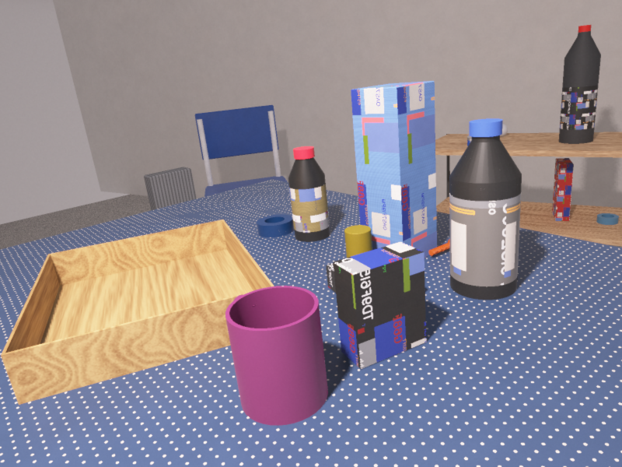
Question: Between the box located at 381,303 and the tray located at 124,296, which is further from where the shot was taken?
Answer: tray

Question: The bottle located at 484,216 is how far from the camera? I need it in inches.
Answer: 17.8

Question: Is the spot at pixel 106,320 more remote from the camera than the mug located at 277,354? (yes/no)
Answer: Yes.

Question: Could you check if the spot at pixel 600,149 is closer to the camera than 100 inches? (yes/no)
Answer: Yes.

